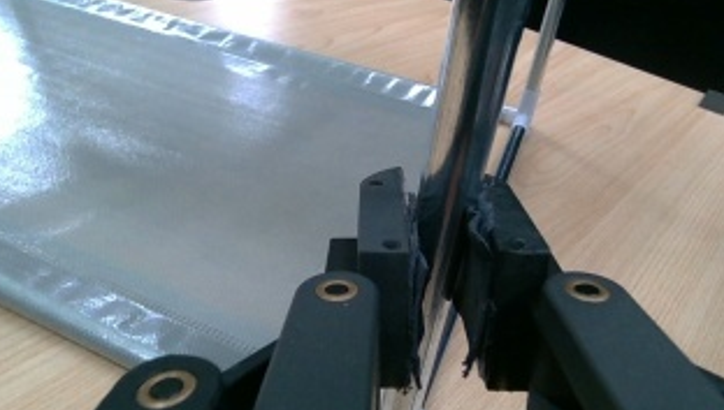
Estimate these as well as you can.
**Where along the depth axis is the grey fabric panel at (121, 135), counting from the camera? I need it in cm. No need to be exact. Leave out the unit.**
28

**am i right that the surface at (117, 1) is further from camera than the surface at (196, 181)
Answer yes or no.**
Yes

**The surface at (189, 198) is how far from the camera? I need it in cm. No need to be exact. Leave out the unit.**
25

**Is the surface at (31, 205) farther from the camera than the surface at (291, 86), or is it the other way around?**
surface at (291, 86)

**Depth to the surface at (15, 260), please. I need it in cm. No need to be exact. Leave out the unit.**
20

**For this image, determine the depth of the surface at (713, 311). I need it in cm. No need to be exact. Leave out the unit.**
22

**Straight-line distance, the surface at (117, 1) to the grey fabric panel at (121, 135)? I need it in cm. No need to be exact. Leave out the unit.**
24

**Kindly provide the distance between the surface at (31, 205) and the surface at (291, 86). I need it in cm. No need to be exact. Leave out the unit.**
18

